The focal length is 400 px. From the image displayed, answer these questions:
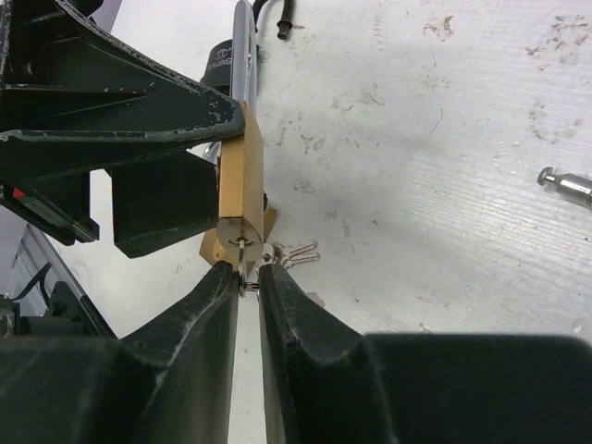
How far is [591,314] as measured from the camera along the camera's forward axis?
0.189 metres

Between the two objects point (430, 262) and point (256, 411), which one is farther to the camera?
point (256, 411)

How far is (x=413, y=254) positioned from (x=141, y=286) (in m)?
0.284

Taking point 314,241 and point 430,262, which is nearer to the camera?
point 430,262

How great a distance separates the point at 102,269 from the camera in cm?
46.2

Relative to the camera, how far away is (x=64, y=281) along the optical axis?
1.652 feet

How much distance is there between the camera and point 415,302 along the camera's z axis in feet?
0.772

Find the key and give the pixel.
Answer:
(242, 263)

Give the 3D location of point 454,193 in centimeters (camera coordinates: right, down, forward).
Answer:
(8.8, -1.6, 23.5)

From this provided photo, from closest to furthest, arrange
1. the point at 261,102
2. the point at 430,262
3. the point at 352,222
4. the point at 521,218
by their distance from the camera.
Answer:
the point at 521,218 → the point at 430,262 → the point at 352,222 → the point at 261,102

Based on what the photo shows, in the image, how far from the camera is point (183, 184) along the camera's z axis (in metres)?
0.196

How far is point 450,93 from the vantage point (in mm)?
247

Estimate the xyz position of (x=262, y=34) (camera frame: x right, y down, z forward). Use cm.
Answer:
(-3.1, -17.0, 36.2)

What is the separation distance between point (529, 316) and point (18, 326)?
0.449 m

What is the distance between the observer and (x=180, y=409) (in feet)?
0.168

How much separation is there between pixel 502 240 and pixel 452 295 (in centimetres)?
3.8

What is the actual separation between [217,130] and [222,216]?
29 mm

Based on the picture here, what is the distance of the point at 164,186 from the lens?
0.196 metres
